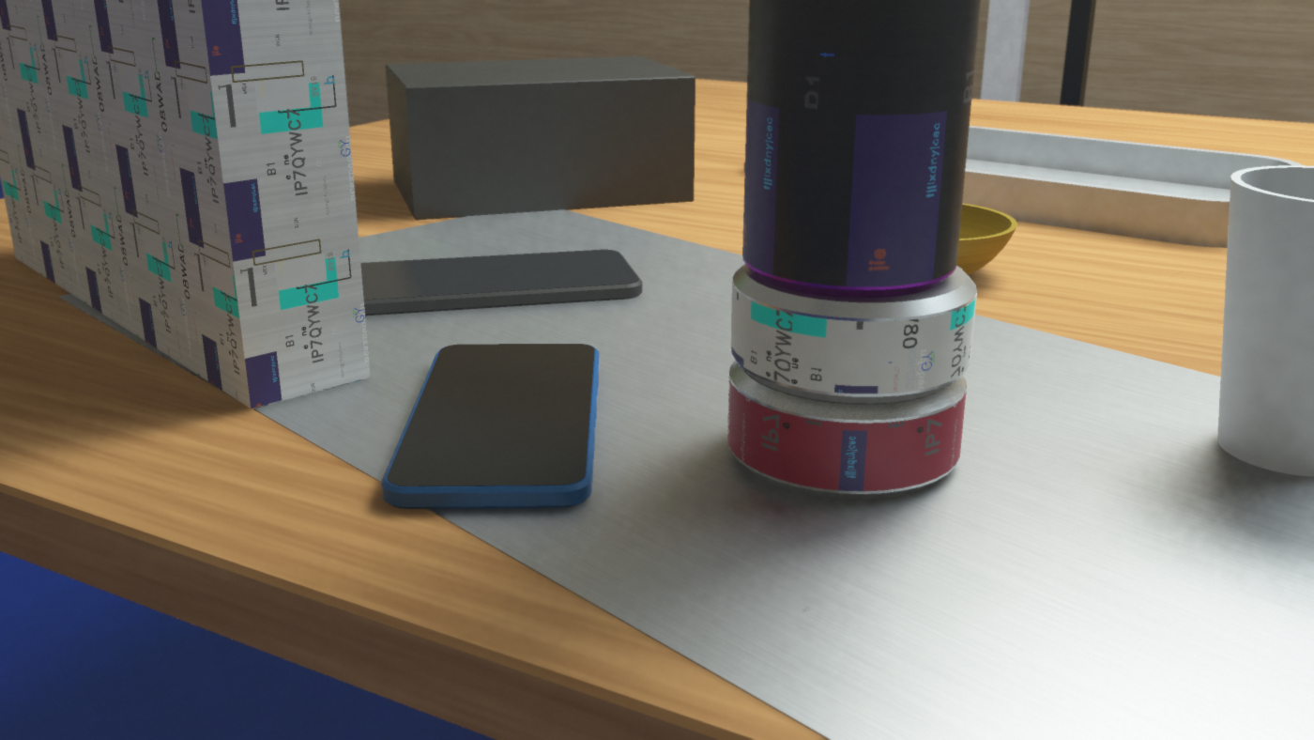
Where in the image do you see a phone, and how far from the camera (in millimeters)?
(499, 429), 456 millimeters

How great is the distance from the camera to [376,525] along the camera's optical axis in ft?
1.324

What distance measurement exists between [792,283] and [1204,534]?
0.511 ft

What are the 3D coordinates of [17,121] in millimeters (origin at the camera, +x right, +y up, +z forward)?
(-333, 129, 641)

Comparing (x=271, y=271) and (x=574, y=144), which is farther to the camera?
(x=574, y=144)

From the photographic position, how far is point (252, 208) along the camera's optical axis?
47.3 cm

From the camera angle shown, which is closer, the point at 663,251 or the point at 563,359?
the point at 563,359

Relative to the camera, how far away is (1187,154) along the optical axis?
891mm

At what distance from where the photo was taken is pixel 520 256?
684 millimetres

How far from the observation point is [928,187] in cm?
39.0

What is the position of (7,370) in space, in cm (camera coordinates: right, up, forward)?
(-28.4, 0.0, 53.8)

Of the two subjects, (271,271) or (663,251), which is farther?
(663,251)

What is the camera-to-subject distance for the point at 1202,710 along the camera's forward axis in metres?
0.310

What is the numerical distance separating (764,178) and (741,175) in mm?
546

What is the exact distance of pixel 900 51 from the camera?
371 millimetres

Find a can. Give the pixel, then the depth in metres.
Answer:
(853, 340), 0.397 metres

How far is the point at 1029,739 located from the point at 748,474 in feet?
0.526

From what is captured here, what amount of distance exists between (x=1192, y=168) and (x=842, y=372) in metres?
0.607

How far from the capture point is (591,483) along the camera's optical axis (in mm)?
421
